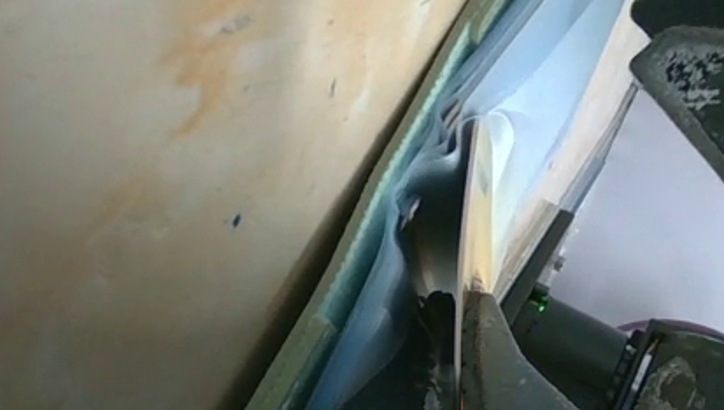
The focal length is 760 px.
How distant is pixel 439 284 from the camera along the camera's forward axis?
0.13m

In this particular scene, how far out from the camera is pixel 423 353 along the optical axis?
0.11 m

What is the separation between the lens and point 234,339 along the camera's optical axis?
87 mm

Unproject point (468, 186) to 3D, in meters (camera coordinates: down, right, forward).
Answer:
(-0.003, 0.017, 0.118)

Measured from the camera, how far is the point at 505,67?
0.12 m

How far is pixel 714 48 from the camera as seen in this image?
13.6cm

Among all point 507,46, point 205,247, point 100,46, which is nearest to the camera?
point 100,46

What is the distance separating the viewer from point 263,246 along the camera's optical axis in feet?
0.27

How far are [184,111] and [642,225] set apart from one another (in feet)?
2.28

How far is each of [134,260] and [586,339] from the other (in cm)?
35.8

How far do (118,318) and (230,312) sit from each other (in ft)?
0.07

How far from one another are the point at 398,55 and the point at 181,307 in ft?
0.13

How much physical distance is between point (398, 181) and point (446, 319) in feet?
0.12

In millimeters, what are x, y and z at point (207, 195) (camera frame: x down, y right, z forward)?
(-1, -13, 66)

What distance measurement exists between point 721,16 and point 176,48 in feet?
0.49

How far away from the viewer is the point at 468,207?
11.8cm

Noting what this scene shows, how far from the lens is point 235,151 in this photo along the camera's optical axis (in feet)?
0.22

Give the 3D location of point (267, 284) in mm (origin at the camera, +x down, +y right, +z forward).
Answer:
(9, -10, 88)

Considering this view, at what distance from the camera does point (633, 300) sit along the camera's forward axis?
0.72 m

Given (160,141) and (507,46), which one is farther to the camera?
(507,46)

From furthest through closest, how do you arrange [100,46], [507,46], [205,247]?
1. [507,46]
2. [205,247]
3. [100,46]

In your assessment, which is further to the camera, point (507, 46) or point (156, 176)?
point (507, 46)

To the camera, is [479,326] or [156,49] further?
[479,326]
